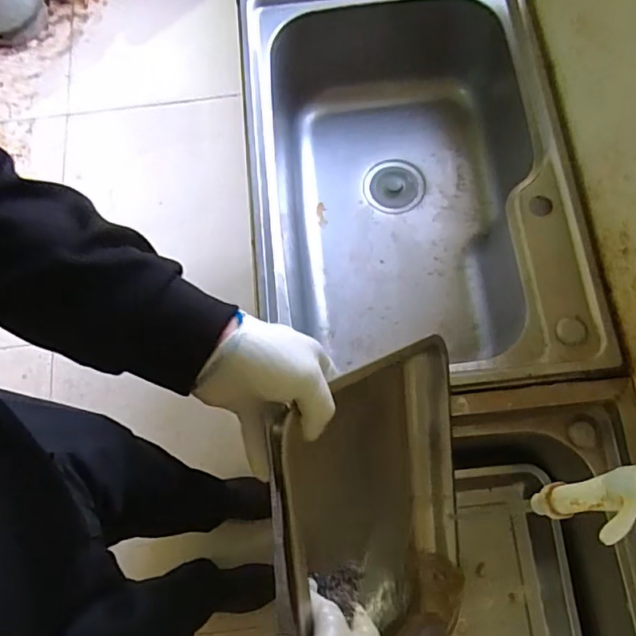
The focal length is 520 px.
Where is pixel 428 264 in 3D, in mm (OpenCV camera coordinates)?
(191, -89, 887)

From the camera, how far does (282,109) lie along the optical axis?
0.952 m

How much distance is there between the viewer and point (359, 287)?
885 mm

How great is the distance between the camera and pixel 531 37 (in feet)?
2.686

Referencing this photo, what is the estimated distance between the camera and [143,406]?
1319 millimetres

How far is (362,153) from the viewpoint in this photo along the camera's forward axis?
0.979 m

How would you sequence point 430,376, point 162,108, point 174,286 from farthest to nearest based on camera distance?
point 162,108, point 430,376, point 174,286

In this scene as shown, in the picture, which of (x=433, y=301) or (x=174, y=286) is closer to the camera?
(x=174, y=286)

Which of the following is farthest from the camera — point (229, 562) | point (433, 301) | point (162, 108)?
point (162, 108)

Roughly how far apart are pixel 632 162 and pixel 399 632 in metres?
0.610

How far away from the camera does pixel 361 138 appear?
988mm

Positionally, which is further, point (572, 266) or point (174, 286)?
point (572, 266)

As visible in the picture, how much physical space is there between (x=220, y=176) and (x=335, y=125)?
0.959 meters

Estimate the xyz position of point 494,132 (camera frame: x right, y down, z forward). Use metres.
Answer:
(0.330, -0.340, 0.974)

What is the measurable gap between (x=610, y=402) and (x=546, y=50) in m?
0.536

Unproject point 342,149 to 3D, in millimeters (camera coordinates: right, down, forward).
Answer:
(48, -299, 973)

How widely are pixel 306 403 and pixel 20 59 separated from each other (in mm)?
2079

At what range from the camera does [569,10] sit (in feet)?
2.397

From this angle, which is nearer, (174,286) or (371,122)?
(174,286)

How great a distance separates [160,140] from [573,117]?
1452 millimetres

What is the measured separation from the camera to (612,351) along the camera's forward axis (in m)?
0.613

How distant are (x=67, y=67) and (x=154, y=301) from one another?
1890 mm

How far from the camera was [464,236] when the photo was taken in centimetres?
89.0
